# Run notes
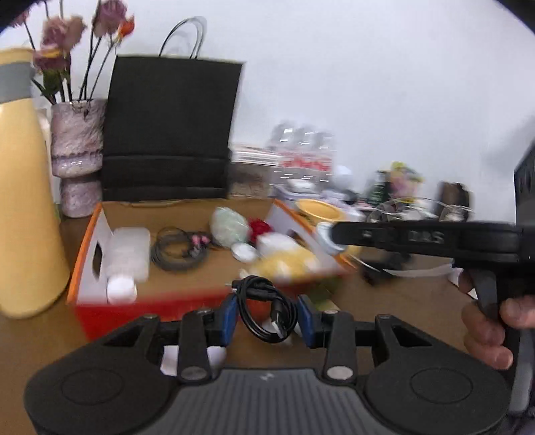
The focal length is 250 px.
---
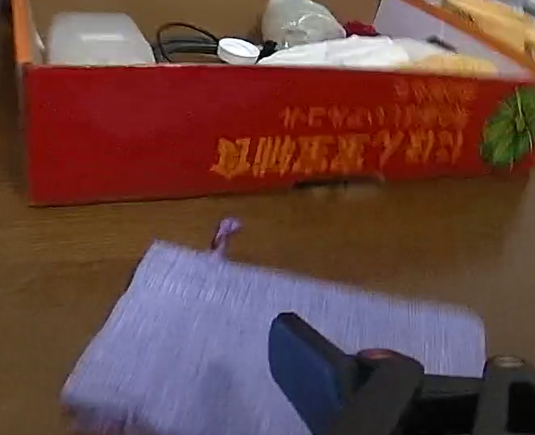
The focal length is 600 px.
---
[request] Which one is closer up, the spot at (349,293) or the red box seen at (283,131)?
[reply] spot at (349,293)
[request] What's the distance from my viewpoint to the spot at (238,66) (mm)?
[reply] 252
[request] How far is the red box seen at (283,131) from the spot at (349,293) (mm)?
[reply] 86
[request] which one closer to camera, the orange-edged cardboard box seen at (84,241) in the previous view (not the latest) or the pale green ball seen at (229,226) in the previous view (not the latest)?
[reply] orange-edged cardboard box
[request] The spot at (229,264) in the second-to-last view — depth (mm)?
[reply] 379
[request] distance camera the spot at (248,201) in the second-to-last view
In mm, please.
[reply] 452
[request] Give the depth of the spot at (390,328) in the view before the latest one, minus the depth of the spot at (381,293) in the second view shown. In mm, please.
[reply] -174
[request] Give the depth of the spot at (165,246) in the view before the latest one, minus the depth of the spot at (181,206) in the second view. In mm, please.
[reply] 93
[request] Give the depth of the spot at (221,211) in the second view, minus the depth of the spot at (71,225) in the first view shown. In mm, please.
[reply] -89
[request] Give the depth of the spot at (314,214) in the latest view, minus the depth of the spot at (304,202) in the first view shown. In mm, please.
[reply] -177
